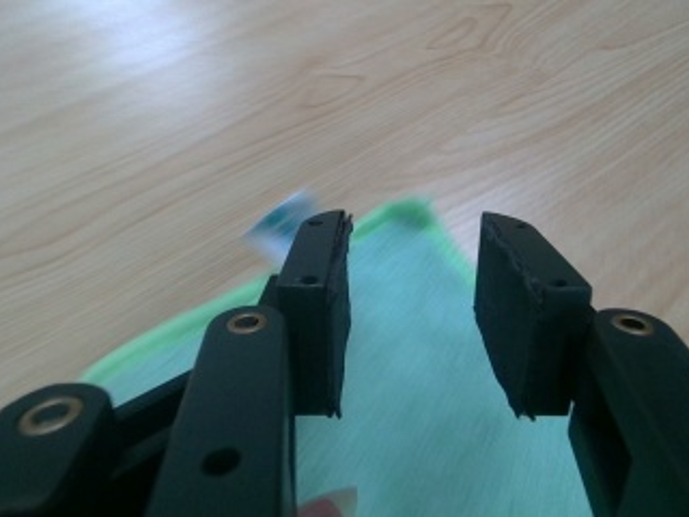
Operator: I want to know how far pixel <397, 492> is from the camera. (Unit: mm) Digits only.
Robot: 129
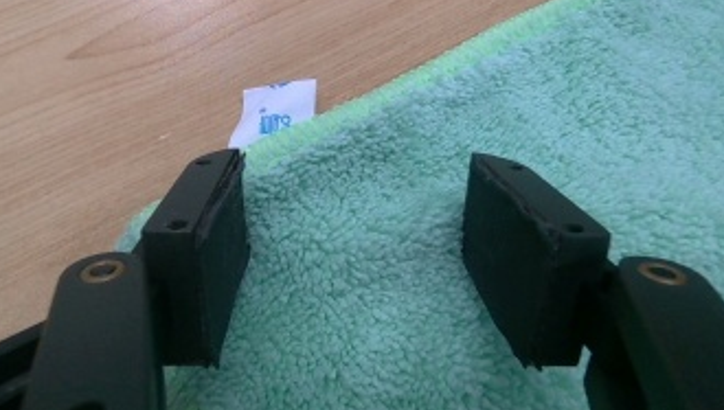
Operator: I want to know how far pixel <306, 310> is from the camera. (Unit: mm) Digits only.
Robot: 89
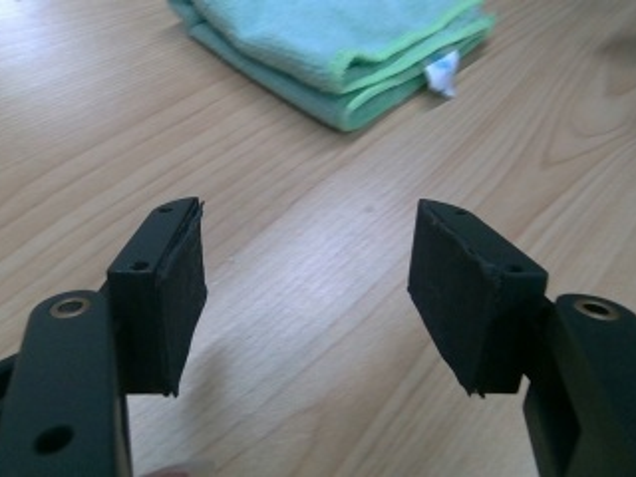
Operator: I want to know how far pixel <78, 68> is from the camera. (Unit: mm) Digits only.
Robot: 191
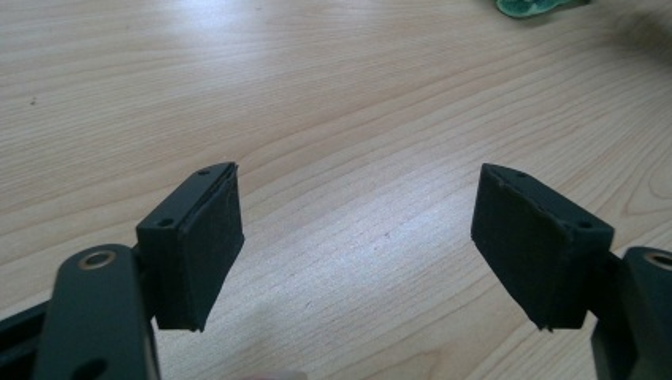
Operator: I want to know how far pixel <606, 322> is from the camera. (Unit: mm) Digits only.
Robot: 68
